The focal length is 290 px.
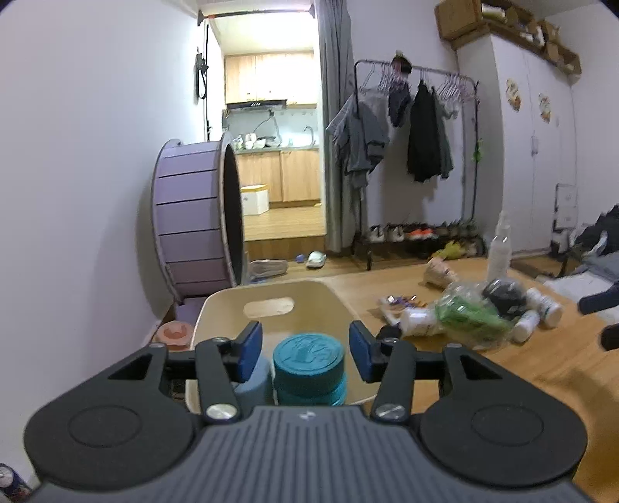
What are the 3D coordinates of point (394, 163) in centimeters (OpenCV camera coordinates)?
(68.1, -74.7, 209.1)

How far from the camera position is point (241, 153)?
3413 mm

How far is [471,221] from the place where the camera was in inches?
80.82

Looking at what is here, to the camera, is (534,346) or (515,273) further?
(515,273)

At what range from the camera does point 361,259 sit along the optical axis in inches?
83.34

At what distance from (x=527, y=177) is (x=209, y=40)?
3207 millimetres

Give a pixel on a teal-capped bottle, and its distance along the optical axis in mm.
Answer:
(308, 354), 167 mm

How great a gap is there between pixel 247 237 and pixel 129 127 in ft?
4.736

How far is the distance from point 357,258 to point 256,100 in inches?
104.21

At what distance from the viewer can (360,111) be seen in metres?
1.727

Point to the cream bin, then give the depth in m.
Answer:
(267, 288), 0.329 m

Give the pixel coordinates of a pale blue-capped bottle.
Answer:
(252, 382)

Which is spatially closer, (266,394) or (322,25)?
(266,394)

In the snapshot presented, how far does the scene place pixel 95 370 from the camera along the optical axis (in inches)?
25.49

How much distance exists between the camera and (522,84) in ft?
4.873

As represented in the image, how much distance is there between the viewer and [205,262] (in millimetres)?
1041

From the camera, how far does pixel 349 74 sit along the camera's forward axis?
69.19 inches

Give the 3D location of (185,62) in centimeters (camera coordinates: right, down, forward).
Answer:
(-84.6, -137.3, 153.3)

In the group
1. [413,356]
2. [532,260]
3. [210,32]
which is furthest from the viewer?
[210,32]

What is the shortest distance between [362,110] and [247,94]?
233.1 cm
